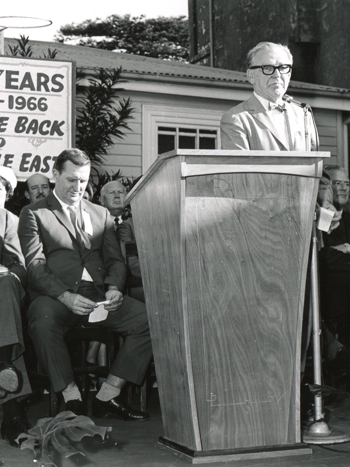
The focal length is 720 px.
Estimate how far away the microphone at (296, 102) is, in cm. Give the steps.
Edges: (282, 95), (311, 110)
True span parallel to the image plane ≈ 14.8 cm
Span in pixels = √((311 − 282)² + (110 − 95)²) = 33 px
Distance = focal length × true span ÷ span in pixels = 720 × 14.8 ÷ 33 = 322.9 cm
